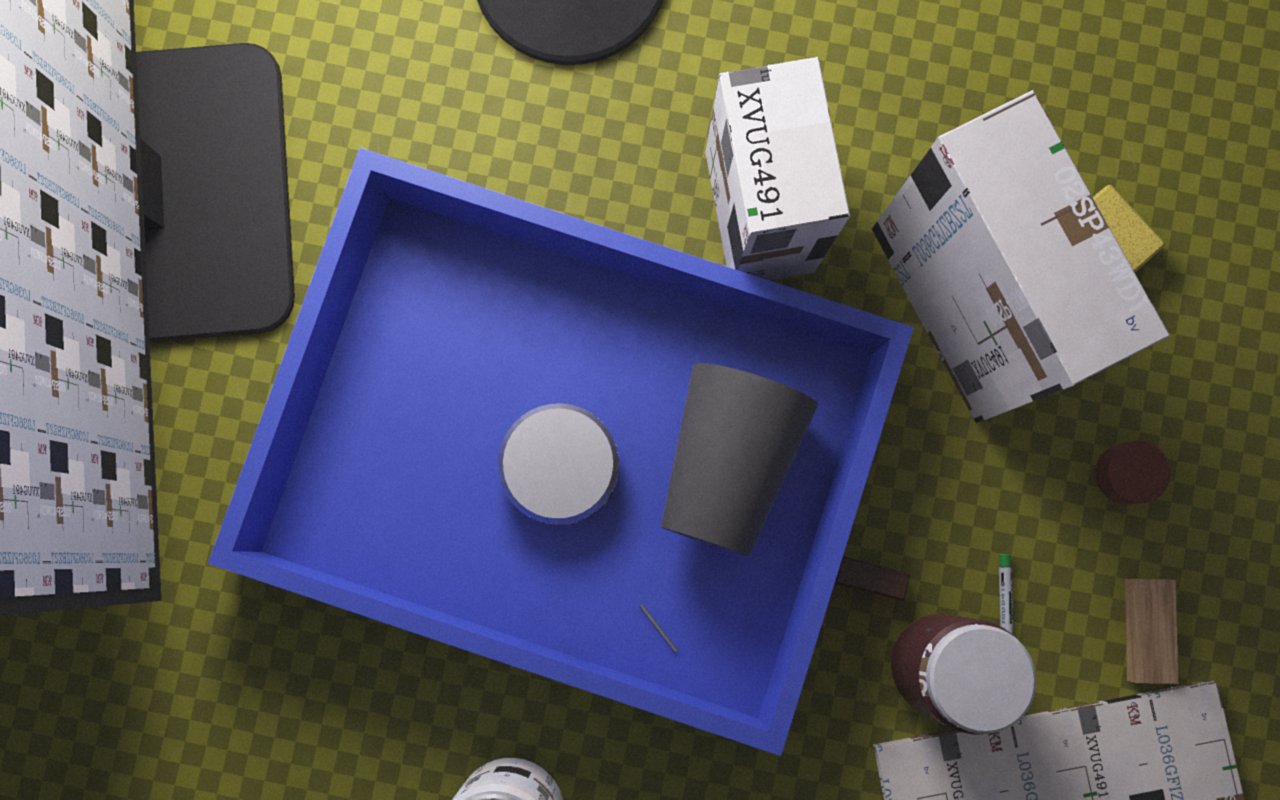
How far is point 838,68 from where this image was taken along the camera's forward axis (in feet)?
3.31

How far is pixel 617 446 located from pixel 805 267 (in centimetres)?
18.8

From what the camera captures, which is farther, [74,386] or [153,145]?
[153,145]

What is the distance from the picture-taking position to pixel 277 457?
0.92 m

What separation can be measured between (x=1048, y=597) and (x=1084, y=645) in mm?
42

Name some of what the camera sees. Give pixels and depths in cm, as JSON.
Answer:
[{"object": "jar", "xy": [964, 673], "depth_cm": 83.7}, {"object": "cup", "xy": [733, 455], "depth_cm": 88.5}]

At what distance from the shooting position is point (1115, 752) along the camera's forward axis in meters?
0.94

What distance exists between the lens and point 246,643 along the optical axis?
955 millimetres

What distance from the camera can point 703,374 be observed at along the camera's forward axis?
0.91 meters

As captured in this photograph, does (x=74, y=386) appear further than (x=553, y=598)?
No

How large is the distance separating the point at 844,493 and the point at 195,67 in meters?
0.57

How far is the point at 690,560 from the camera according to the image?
0.96 metres

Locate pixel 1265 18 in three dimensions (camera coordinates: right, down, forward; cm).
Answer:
(47.6, -29.0, 101.4)

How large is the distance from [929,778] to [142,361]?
60.9 cm

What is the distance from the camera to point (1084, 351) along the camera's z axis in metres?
0.76

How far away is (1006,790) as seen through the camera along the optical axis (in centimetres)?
93.5

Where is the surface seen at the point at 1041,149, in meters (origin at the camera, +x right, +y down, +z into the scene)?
(0.233, -0.146, 0.775)
